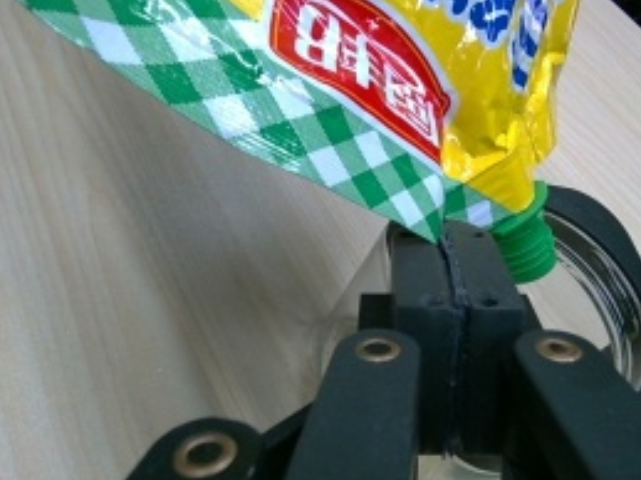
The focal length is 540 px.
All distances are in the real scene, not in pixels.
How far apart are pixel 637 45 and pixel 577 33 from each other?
8.3 cm

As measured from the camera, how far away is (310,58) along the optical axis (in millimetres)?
83

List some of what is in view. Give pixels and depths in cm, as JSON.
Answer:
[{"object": "jar", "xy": [610, 293], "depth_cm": 13.5}, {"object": "yellow pouch", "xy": [387, 45], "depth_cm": 8.9}]

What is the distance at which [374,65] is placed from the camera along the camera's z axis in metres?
0.09

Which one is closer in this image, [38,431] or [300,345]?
[38,431]

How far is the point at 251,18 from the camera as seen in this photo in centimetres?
7.8

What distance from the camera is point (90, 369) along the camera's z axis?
0.550 feet

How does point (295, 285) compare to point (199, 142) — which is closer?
point (295, 285)

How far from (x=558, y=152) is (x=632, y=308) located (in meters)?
0.21

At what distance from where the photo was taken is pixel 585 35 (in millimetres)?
439

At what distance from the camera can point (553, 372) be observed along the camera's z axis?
6.4 centimetres

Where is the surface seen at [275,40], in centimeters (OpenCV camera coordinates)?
(-0.6, -2.9, 8.0)

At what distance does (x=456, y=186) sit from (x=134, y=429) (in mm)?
116

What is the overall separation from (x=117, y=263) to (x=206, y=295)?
0.101ft

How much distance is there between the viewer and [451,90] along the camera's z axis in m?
0.10

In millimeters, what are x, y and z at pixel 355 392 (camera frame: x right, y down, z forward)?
(4, 18, 63)

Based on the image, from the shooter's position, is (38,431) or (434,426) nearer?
(434,426)

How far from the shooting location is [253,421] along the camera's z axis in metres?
0.17
